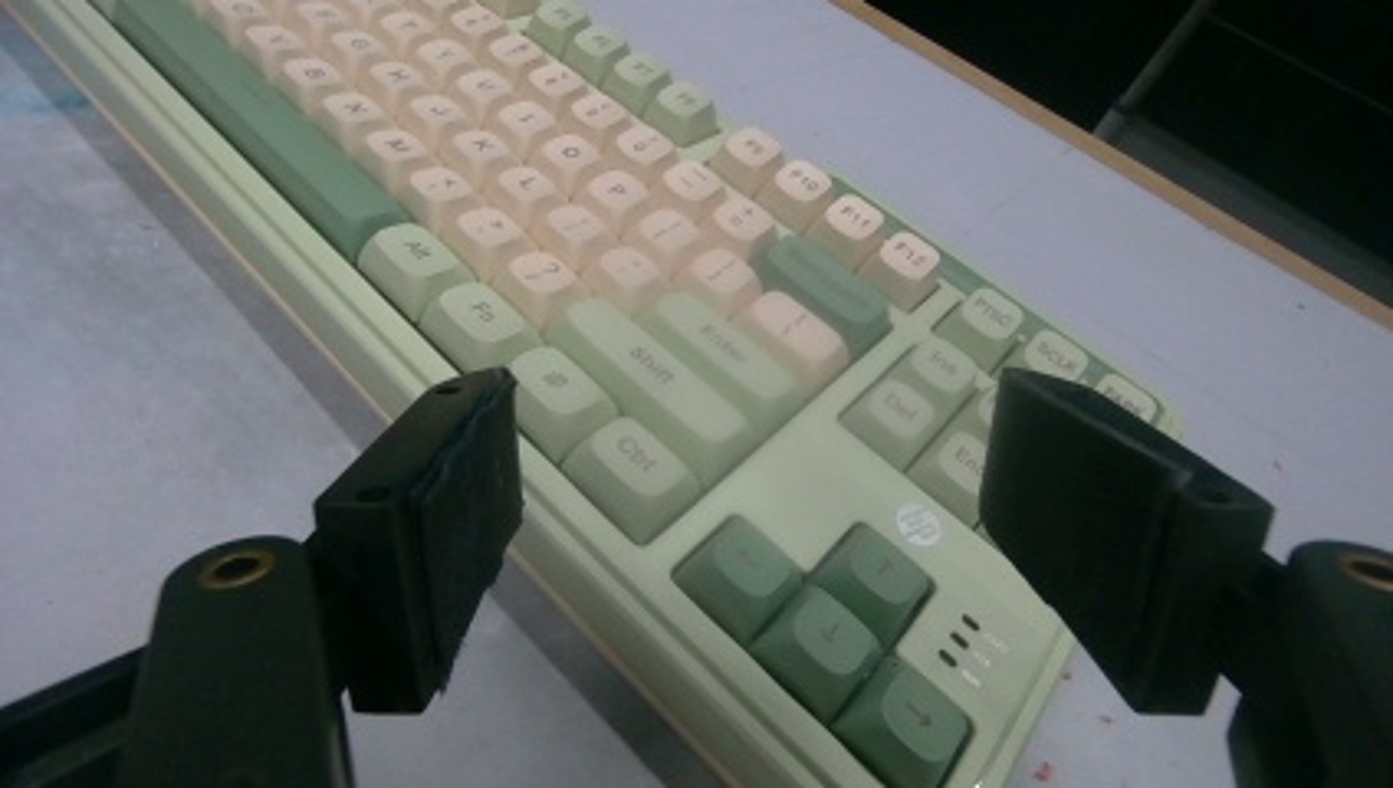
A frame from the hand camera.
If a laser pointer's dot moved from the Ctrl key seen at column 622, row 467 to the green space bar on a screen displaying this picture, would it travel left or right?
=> Left
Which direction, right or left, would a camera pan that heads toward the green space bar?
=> Left
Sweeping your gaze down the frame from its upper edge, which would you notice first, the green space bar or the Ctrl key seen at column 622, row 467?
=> The green space bar
